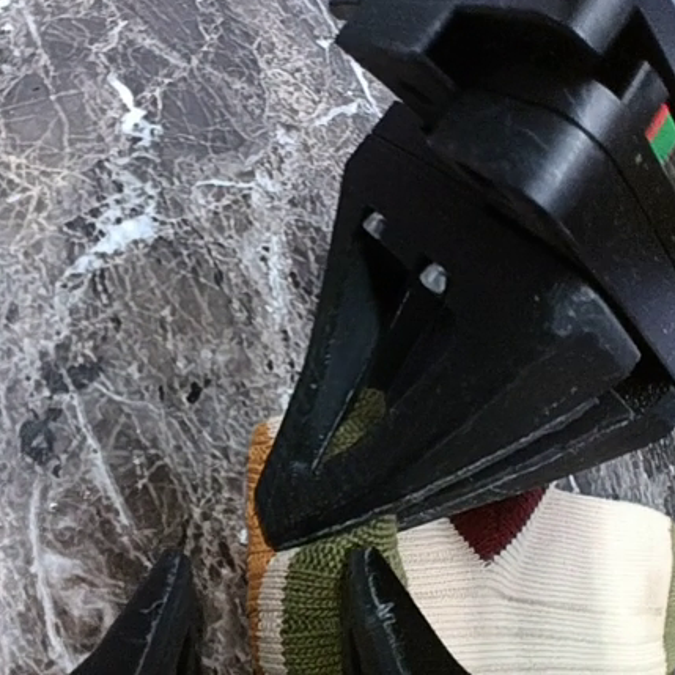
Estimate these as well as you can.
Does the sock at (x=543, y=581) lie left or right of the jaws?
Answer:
right
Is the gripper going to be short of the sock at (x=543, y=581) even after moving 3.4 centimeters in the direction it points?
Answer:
nope
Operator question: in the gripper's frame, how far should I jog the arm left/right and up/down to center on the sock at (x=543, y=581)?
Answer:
right: 7.9 centimeters, down: 4.2 centimeters
